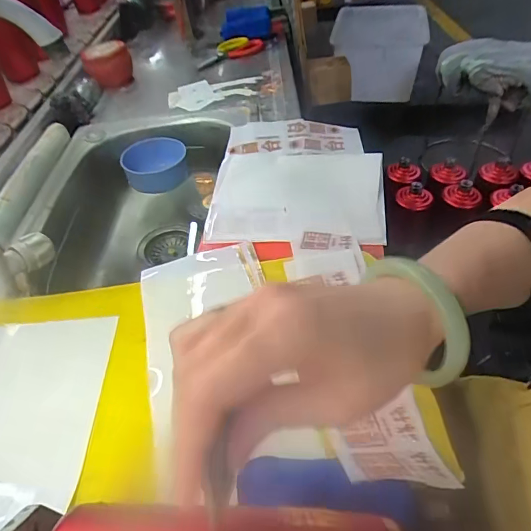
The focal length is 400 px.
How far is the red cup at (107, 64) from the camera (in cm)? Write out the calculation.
Edges: (82, 63), (132, 63)
Actual size ≈ 11.6 cm
Size in the image = 132 - 82 = 50 px
Depth = focal length × actual size / size in the image = 400 × 11.6 / 50 = 92.8 cm
